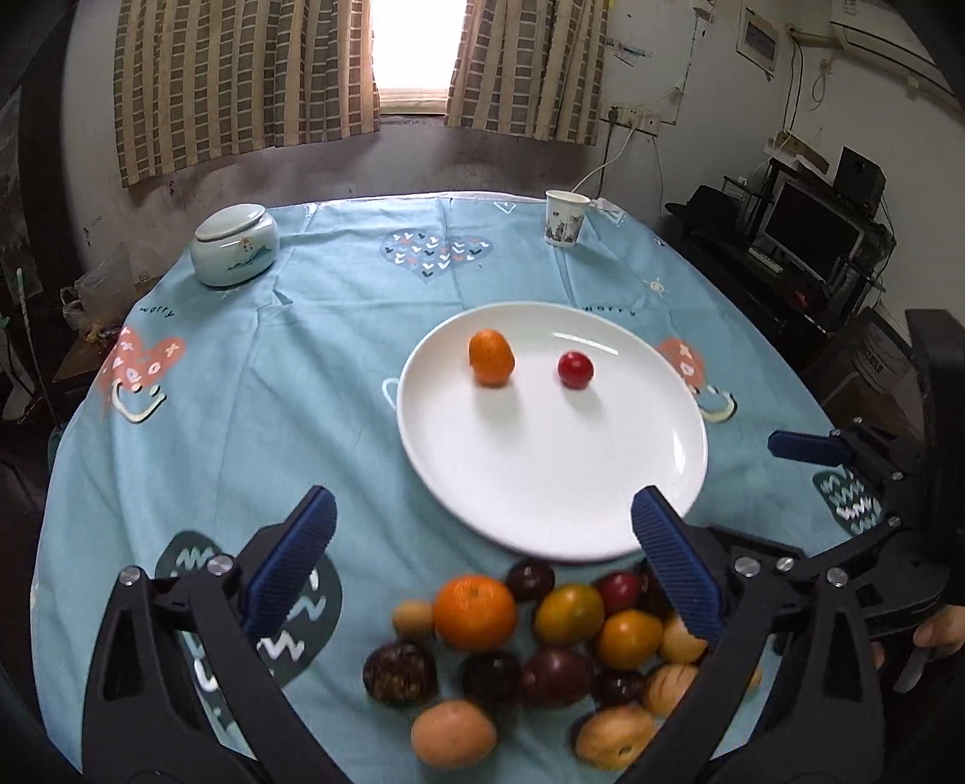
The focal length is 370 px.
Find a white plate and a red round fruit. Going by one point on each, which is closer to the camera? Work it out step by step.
White plate: at (543, 458), depth ≈ 27.8 cm
Red round fruit: at (575, 369), depth ≈ 31.8 cm
Compare the depths: 27.8 < 31.8
Closer to the camera: white plate
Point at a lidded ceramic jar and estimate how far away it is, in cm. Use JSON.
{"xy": [236, 243], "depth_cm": 37.6}
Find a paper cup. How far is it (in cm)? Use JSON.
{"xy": [566, 218], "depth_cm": 52.8}
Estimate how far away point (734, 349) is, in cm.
40.3
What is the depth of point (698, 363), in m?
0.39
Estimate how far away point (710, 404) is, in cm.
34.1
